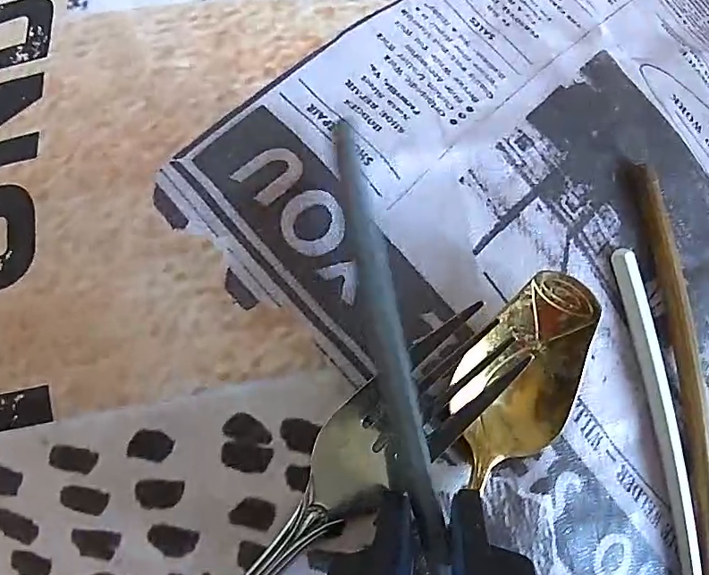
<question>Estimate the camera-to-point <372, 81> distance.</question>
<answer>approximately 0.145 m</answer>
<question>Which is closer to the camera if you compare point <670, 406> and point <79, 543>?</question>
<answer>point <79, 543></answer>
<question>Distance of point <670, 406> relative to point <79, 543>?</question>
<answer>approximately 0.161 m</answer>
